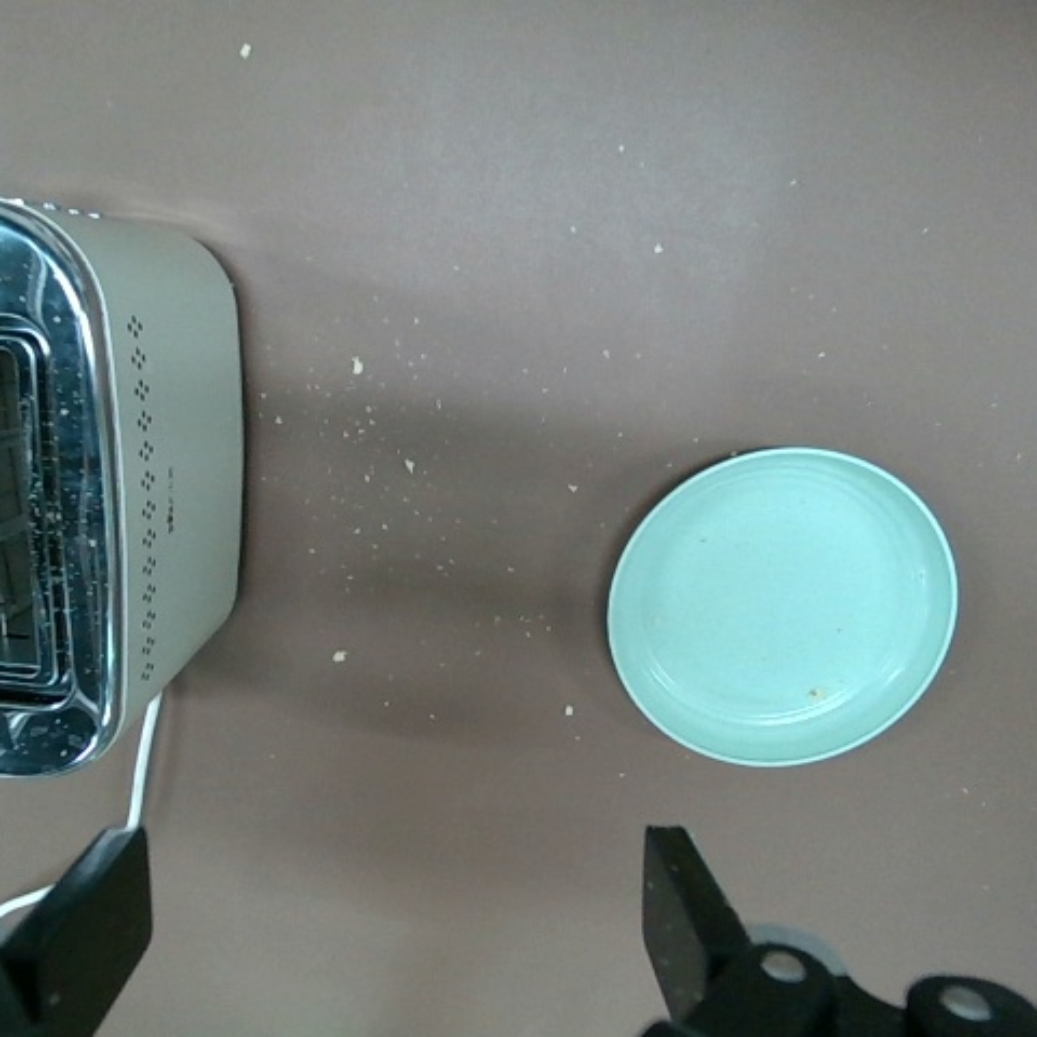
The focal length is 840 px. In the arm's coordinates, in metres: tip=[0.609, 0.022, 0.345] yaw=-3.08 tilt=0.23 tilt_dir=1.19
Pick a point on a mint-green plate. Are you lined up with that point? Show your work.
Mint-green plate: pixel (783, 603)
Spot straight below the gripper: (492, 458)
Gap right in the image ~ 0.175 m
Gap up in the image ~ -0.088 m
Image right, in the arm's axes = (cos(yaw), sin(yaw)) = (cos(-3.08), sin(-3.08)) = (-0.998, -0.062)
Image up, in the arm's axes = (-sin(yaw), cos(yaw)) = (0.062, -0.998)
Move = gap right * image right + gap up * image up = 0.175 * (-0.998, -0.062) + (-0.088) * (0.062, -0.998) = (-0.180, 0.077) m
Goal = tip + move = (0.609, 0.022) + (-0.180, 0.077) = (0.429, 0.099) m
Length of the move = sqrt((-0.180)**2 + 0.077**2) = 0.196 m
Lined up (within 0.02 m)? 0.196 >= 0.02, so no
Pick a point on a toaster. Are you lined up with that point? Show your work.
Toaster: pixel (52, 346)
Spot straight below the gripper: (492, 458)
Gap right in the image ~ -0.156 m
Gap up in the image ~ 0.084 m
Image right, in the arm's axes = (cos(yaw), sin(yaw)) = (cos(-3.08), sin(-3.08)) = (-0.998, -0.062)
Image up, in the arm's axes = (-sin(yaw), cos(yaw)) = (0.062, -0.998)
Move = gap right * image right + gap up * image up = -0.156 * (-0.998, -0.062) + 0.084 * (0.062, -0.998) = (0.161, -0.074) m
Goal = tip + move = (0.609, 0.022) + (0.161, -0.074) = (0.770, -0.052) m
Length of the move = sqrt(0.161**2 + (-0.074)**2) = 0.177 m
Lined up (within 0.02 m)? 0.177 >= 0.02, so no
